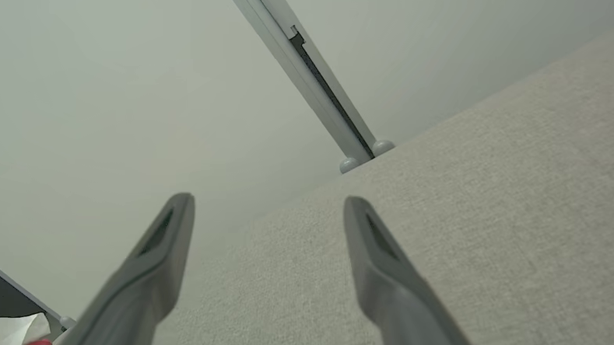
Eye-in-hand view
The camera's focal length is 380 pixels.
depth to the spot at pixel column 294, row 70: 66.3 cm.
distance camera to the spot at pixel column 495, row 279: 22.1 cm.
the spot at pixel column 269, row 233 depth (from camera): 43.1 cm.
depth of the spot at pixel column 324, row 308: 27.6 cm.
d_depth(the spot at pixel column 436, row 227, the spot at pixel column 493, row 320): 7.8 cm.
